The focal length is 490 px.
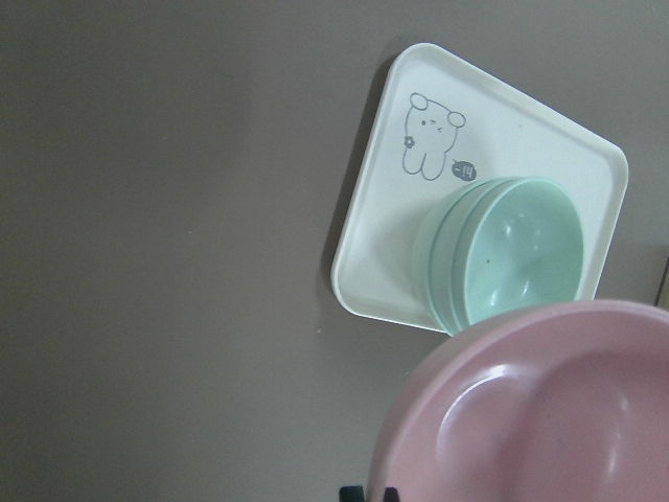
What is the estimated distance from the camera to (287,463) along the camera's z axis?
39.2 centimetres

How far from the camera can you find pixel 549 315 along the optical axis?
0.591 ft

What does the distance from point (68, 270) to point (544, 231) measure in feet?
1.140

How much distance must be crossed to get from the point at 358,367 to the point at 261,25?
273 millimetres

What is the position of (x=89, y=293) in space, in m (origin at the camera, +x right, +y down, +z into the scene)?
(-0.157, 0.025, 0.311)

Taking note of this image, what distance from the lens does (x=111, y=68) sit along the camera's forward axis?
299 millimetres

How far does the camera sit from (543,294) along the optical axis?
398 mm

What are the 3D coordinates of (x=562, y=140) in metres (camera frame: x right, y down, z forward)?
(0.223, -0.111, 0.475)

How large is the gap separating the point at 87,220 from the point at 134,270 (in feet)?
0.140

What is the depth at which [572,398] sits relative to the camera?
0.691 ft

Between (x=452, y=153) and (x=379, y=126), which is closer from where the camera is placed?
(x=379, y=126)

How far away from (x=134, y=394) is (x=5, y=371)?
0.078 metres

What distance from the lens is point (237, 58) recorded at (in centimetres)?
33.1

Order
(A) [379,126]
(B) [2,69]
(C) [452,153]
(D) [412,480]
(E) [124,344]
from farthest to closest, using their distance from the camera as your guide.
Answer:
(C) [452,153] → (A) [379,126] → (E) [124,344] → (B) [2,69] → (D) [412,480]

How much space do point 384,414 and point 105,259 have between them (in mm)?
262

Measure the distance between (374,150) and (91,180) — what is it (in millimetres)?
204

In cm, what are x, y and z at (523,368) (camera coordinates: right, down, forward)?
(8.0, 4.9, 20.6)

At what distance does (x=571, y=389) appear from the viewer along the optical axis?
0.209 meters

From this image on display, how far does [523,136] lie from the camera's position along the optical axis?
45.2 cm

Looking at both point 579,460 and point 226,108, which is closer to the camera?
point 579,460

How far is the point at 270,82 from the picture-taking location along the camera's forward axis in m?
0.343

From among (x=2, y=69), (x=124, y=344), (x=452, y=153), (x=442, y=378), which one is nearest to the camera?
(x=442, y=378)

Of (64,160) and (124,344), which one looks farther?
(124,344)
